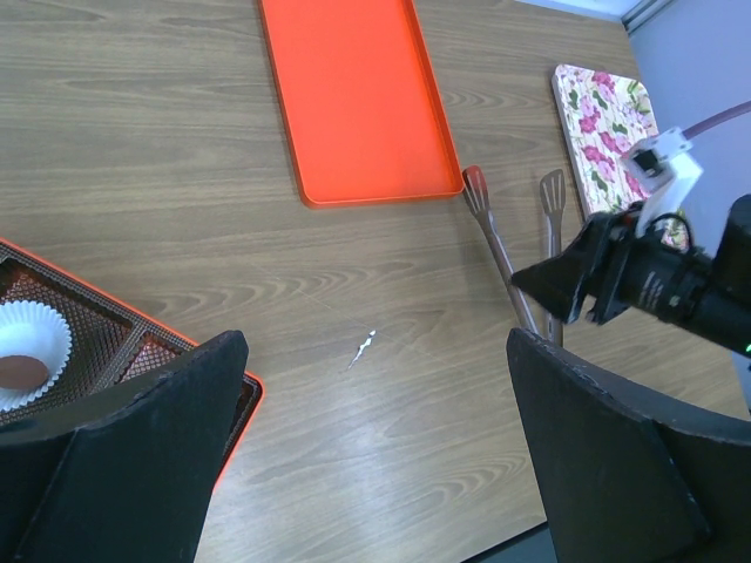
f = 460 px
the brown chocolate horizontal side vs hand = left
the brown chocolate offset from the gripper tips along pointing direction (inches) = 3
